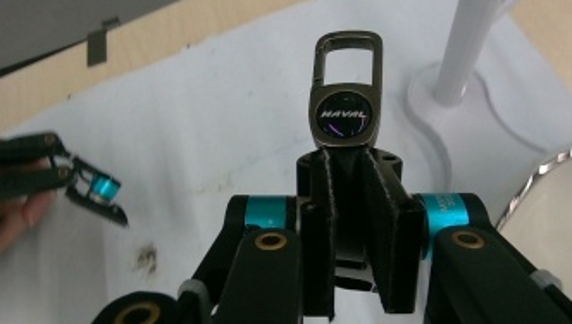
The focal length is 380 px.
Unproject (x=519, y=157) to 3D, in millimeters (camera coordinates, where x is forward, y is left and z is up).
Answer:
(237, -154, 3)

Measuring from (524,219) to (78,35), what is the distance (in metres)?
1.54

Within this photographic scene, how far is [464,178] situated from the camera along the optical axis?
241 mm

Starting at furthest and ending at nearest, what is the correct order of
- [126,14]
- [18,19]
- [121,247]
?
[18,19] > [126,14] > [121,247]

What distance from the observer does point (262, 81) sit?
12.83 inches

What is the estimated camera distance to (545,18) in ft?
1.02

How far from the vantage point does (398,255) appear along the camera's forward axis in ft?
0.25

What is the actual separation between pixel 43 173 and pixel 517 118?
306mm

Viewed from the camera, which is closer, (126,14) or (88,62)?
(88,62)

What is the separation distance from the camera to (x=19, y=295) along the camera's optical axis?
297 mm

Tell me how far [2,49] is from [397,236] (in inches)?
70.13

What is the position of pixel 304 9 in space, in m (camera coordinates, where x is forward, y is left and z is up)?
(0.348, -0.017, 0.142)

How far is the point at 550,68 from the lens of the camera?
0.28 meters

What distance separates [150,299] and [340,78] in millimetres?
275

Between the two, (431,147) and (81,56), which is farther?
(81,56)

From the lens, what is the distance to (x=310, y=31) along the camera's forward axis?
33.6 centimetres

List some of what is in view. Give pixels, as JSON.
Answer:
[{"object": "key fob", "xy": [347, 97]}]

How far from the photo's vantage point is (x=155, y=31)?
401mm
